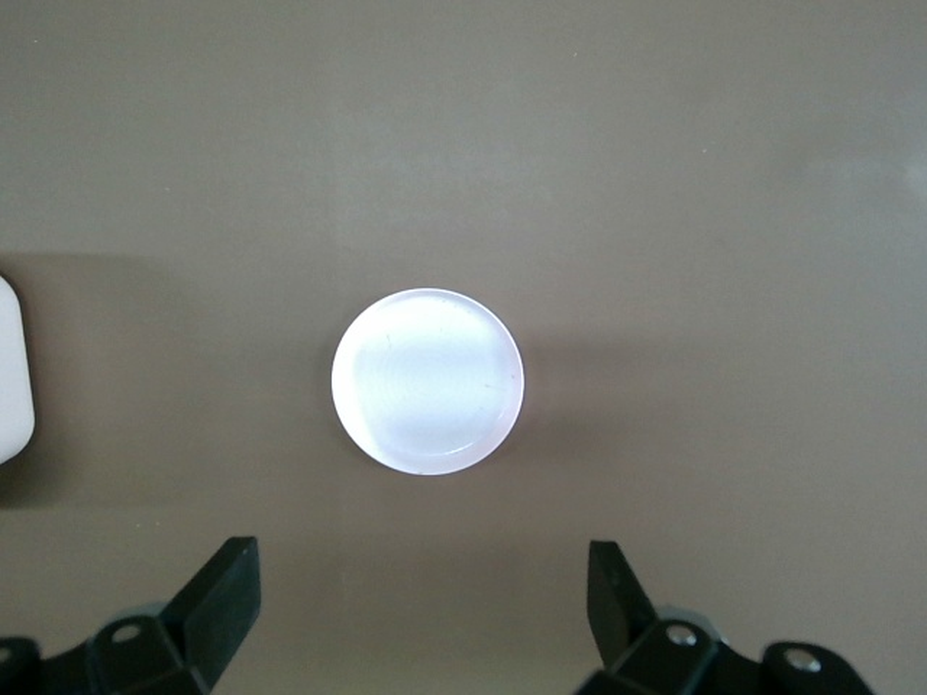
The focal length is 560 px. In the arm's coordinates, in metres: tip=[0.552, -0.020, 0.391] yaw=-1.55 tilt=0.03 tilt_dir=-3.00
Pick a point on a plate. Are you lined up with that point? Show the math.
Plate: pixel (426, 368)
Going straight down, the gripper lands at: (450, 352)
Error right in the image ≈ -0.024 m
Error up in the image ≈ -0.015 m
Image right, in the arm's axes = (cos(yaw), sin(yaw)) = (cos(-1.55), sin(-1.55)) = (0.021, -1.000)
Image up, in the arm's axes = (-sin(yaw), cos(yaw)) = (1.000, 0.021)
Move = error right · image right + error up · image up = -0.024 · (0.021, -1.000) + (-0.015) · (1.000, 0.021) = (-0.016, 0.024) m
Target = tip + move = (0.552, -0.020) + (-0.016, 0.024) = (0.536, 0.004) m
Length of the move = √((-0.016)² + 0.024²) = 0.029 m
Lined up (within 0.02 m)? 0.029 ≥ 0.02, so no
